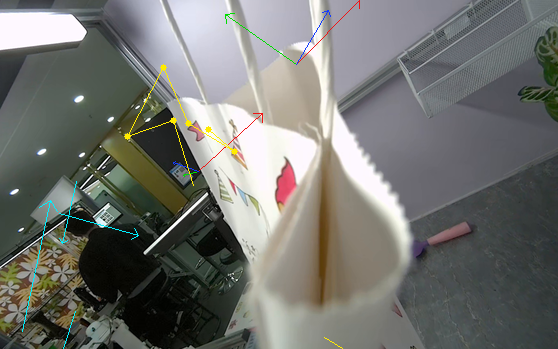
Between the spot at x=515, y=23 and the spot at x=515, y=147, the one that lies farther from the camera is the spot at x=515, y=147.
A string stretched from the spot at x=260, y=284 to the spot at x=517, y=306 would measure 22.8 inches.
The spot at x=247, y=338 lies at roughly 34.7 inches from the camera.
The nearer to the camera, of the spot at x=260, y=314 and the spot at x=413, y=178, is the spot at x=260, y=314.
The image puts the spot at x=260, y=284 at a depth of 2.4 inches.
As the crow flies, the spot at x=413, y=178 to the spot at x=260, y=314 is 29.9 inches.
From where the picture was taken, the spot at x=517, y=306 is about 16.2 inches away.
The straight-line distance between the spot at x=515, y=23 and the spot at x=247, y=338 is 41.4 inches.
